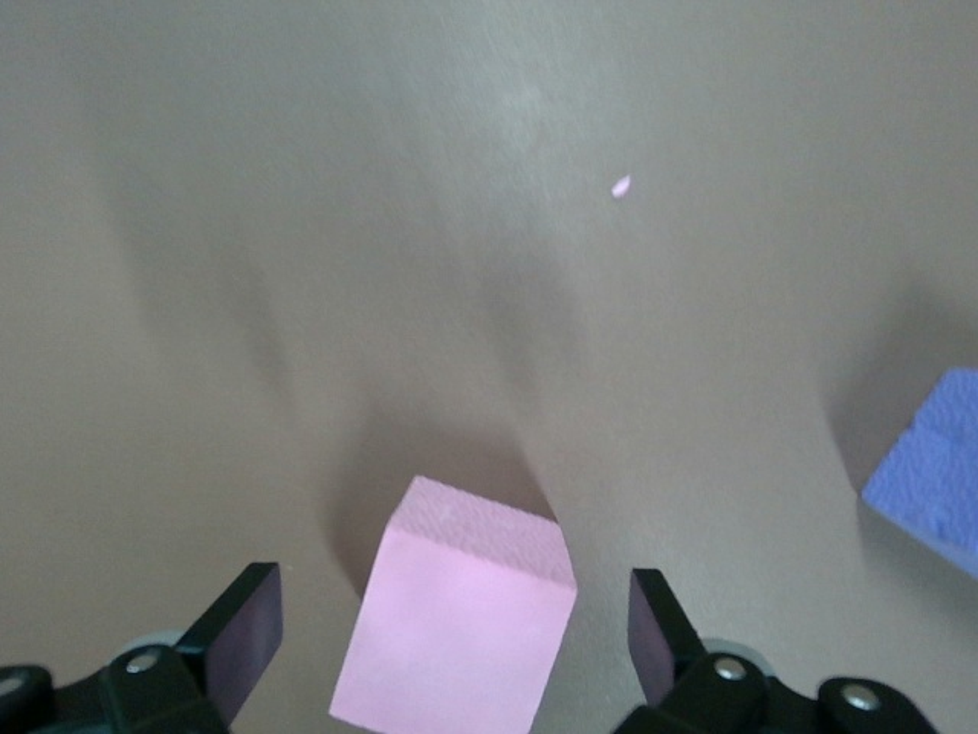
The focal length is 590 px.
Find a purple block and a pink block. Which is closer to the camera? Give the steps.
Purple block: pixel (922, 488), depth ≈ 20.0 cm
Pink block: pixel (469, 595), depth ≈ 17.3 cm
Compare the depths: 17.3 < 20.0
Closer: pink block
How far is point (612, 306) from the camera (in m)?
0.223
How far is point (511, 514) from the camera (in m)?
0.220
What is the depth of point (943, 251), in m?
0.218
